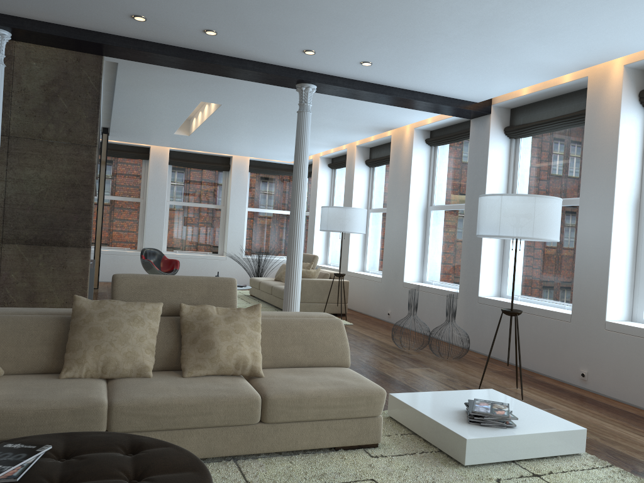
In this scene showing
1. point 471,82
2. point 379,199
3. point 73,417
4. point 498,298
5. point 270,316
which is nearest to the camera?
point 73,417

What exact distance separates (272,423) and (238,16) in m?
3.20

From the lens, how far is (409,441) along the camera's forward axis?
3489mm

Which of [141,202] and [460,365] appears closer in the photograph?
[460,365]

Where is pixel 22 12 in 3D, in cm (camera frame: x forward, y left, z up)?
(476, 255, 195)

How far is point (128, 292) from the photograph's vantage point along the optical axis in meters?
3.45

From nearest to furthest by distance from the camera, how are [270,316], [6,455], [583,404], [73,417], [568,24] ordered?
[6,455] → [73,417] → [270,316] → [568,24] → [583,404]

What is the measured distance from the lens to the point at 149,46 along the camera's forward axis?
527 centimetres

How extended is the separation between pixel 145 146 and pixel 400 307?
22.9 ft

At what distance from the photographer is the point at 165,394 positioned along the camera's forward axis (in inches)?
115

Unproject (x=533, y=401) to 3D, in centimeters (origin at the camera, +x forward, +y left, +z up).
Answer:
(469, -178, -135)

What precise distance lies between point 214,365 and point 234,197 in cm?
990

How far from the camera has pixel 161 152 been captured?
12.3 metres

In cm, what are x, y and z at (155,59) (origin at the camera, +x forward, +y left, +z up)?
(549, 164, 179)

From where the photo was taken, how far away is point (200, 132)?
9996mm

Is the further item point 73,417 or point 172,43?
point 172,43

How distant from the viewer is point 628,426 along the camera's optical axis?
165 inches

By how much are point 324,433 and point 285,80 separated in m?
3.94

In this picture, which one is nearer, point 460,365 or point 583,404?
point 583,404

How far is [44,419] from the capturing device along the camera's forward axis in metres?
2.64

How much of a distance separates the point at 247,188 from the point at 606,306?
9.23 metres

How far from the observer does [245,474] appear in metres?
2.84

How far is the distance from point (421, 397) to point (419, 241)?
4808 mm
